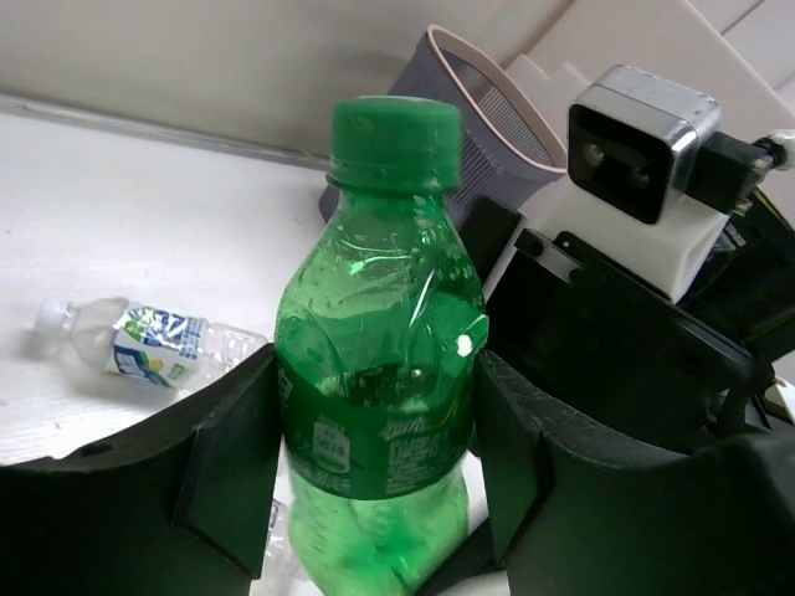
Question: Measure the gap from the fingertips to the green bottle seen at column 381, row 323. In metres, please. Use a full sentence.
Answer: From the fingertips, the distance to the green bottle seen at column 381, row 323 comes to 0.039m.

